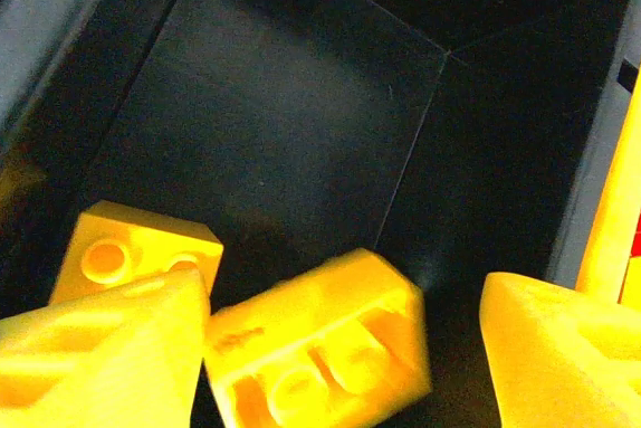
lateral gap to the yellow lego at (324,350) (centimeters): 0.5 to the left
the yellow lego at (324,350) depth (from camera) (centimeters): 9.5
